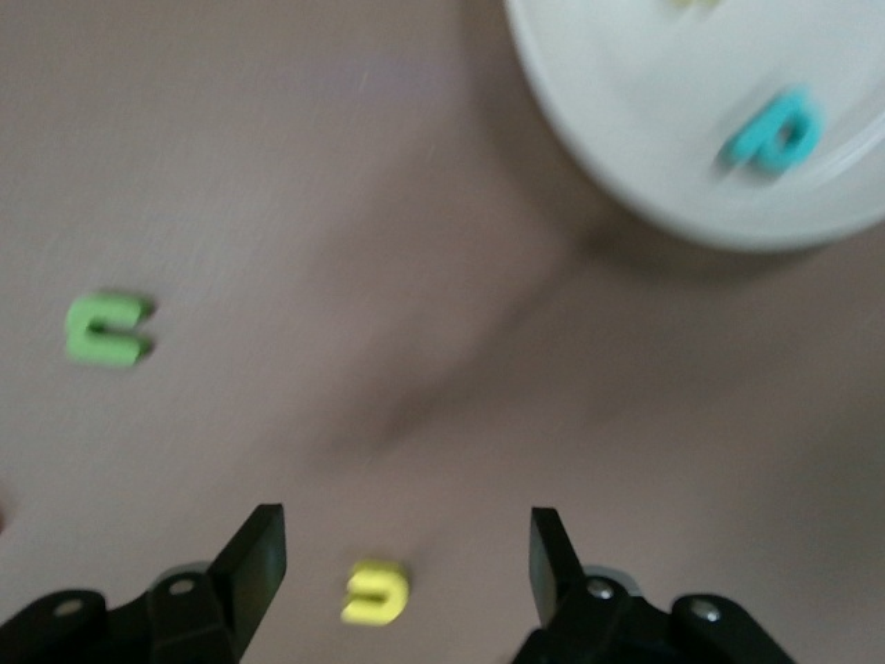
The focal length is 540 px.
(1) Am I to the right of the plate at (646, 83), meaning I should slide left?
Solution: nope
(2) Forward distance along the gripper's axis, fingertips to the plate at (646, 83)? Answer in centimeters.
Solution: 4.4cm
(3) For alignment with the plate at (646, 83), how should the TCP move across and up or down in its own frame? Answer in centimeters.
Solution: 8.3cm right and 14.6cm up
